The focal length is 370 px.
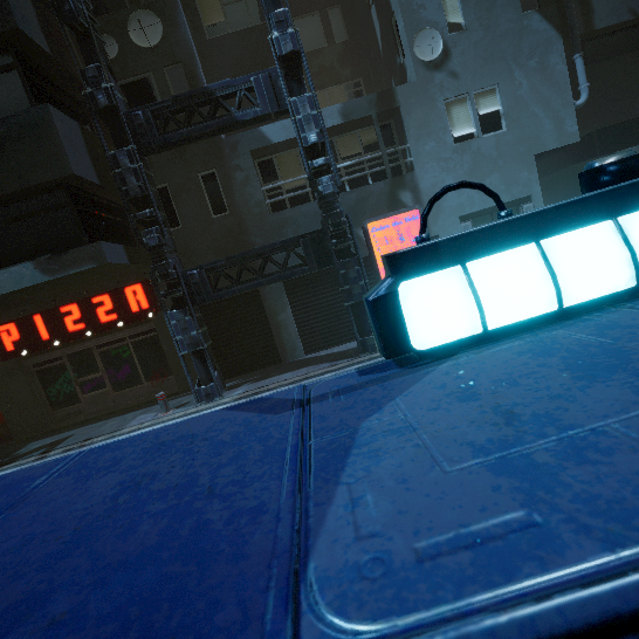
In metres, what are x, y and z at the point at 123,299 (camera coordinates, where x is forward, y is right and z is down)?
(11.50, -5.92, -0.59)

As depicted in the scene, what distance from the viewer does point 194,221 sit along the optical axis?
1155 cm

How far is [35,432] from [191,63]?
12.3m

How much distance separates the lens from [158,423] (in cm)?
965

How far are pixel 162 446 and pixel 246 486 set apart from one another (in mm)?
607

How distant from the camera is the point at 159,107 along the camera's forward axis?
9450 millimetres

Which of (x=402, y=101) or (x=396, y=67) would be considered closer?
(x=402, y=101)

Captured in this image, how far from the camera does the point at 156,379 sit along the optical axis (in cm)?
1244

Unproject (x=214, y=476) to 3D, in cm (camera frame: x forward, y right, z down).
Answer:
(96, -27, 41)

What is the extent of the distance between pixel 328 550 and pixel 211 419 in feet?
3.25

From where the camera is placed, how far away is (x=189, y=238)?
1160cm

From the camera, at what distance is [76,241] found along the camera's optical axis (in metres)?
8.97

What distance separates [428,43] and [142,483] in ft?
44.8

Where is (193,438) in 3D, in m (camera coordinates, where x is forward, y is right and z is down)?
(1.31, -0.44, 0.42)

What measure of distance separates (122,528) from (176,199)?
12004 millimetres

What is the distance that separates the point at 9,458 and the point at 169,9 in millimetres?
13263

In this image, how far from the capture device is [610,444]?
63 cm

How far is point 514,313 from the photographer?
1321mm

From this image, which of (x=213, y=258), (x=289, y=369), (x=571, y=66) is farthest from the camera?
(x=571, y=66)

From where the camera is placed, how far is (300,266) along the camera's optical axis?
9954 millimetres

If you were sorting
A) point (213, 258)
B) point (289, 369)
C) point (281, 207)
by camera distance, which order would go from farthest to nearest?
point (281, 207) > point (213, 258) > point (289, 369)

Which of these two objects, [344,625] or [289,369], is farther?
[289,369]

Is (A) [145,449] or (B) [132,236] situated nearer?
(A) [145,449]
